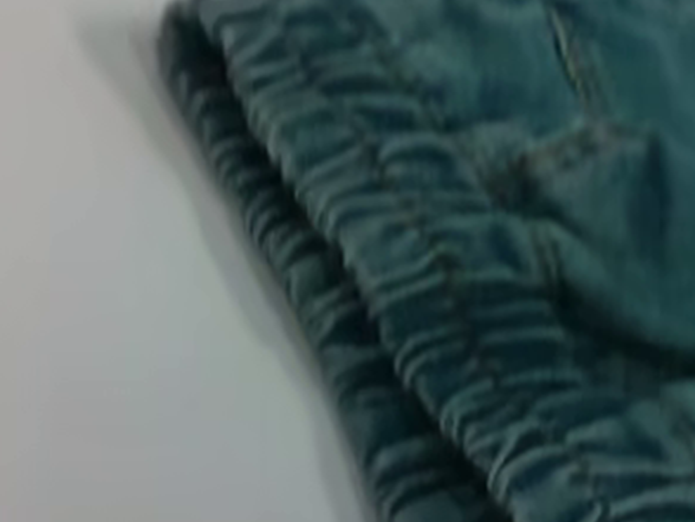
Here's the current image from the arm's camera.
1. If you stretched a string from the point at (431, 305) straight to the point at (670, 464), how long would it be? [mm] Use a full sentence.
The estimated distance from the point at (670, 464) to the point at (431, 305) is 57 mm.
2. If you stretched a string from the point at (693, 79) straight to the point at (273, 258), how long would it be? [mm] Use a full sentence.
The estimated distance from the point at (273, 258) to the point at (693, 79) is 164 mm.
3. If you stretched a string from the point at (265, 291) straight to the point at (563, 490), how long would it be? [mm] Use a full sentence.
The estimated distance from the point at (563, 490) to the point at (265, 291) is 69 mm.
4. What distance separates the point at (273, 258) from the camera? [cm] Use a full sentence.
The depth of the point at (273, 258) is 28.4 cm.
